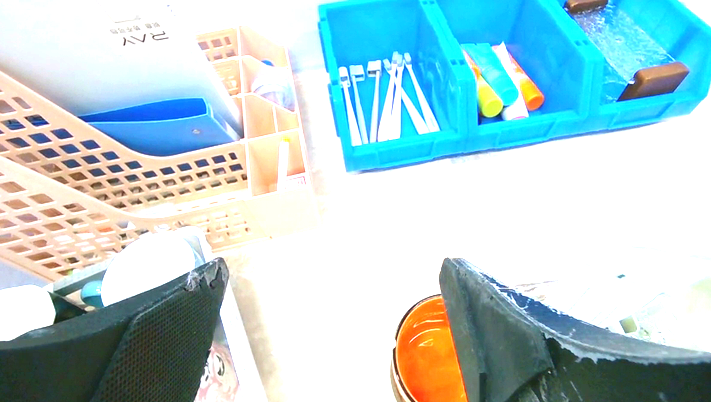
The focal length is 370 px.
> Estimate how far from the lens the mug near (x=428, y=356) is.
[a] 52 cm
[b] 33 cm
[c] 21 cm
[b] 33 cm
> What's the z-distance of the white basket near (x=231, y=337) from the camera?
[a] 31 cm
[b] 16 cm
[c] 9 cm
[a] 31 cm
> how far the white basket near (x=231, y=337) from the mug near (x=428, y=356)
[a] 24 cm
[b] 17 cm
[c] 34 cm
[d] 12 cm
[b] 17 cm
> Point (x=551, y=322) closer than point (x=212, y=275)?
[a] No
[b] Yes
[b] Yes
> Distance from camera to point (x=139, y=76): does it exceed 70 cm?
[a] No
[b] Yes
[a] No
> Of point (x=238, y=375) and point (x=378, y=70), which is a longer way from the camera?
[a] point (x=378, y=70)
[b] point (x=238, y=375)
[a] point (x=378, y=70)
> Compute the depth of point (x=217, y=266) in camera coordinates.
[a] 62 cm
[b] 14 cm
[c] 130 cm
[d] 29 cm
[b] 14 cm
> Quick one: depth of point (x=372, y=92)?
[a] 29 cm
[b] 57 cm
[b] 57 cm
